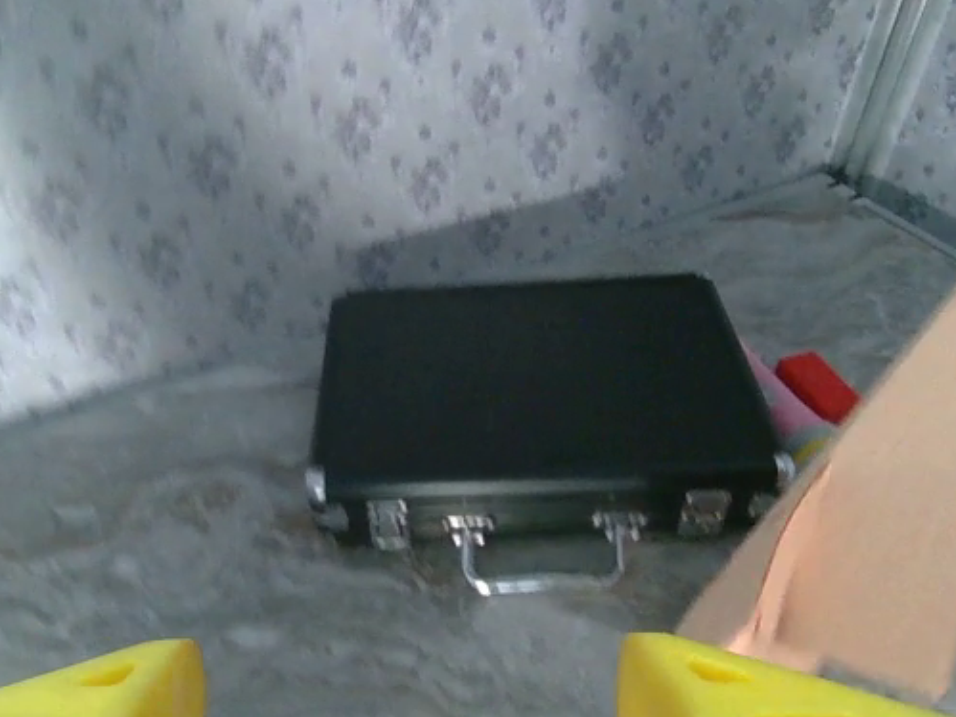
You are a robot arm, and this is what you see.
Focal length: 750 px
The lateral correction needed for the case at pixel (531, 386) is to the right.
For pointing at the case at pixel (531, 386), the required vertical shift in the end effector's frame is down.
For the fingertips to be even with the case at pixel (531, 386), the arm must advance 38.9 cm.
